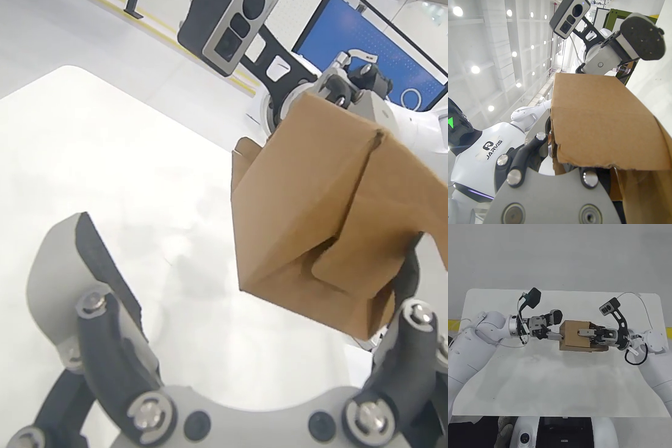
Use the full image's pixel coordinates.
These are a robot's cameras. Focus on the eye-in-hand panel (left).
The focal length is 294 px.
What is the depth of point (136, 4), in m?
2.538
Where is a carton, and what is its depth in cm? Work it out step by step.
Position in the image: (342, 211)
Edge pixels: (263, 299), (404, 146)
Size in the image = √((404 − 263)² + (299 − 146)²) = 208 px
True size ≈ 8.0 cm
Depth = focal length × true size ÷ size in the image = 294 × 8.0 ÷ 208 = 11.3 cm
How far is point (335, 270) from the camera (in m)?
0.122
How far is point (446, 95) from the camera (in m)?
2.888
